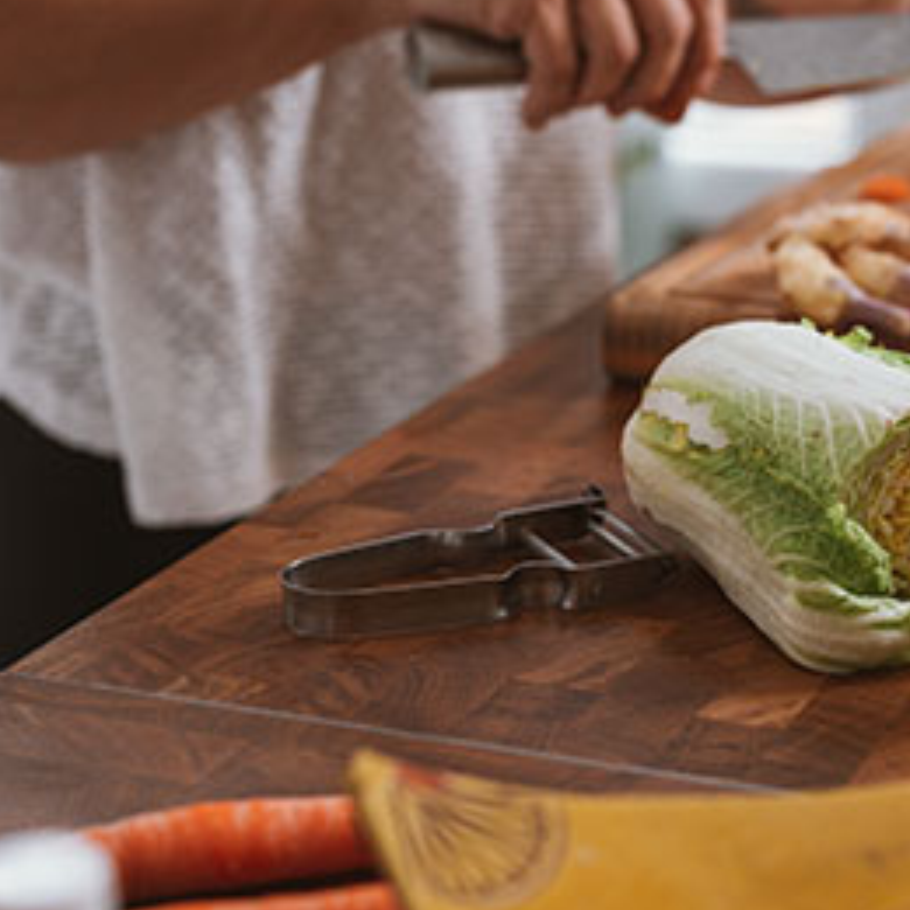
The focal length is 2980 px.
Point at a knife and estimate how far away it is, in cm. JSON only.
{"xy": [785, 47], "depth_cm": 131.8}
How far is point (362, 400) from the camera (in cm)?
142.5
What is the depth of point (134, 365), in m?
1.348
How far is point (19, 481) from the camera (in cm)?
139.3
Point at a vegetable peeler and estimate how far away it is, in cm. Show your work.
Location: (474, 572)
Edge pixels: (285, 603), (666, 551)
Size in pixels = sqrt((666 - 285)^2 + (603 - 551)^2) = 385 px
True size: about 12.7 cm
Depth = focal length * true size / size in pixels = 2980 * 12.7 / 385 = 98.3 cm
